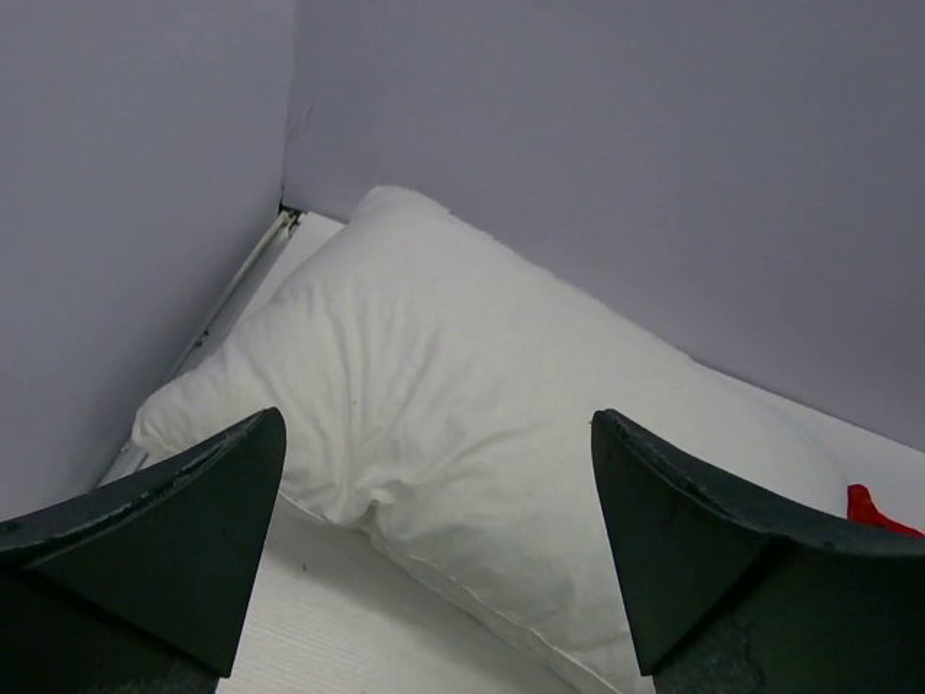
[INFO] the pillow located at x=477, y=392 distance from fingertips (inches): 12.0
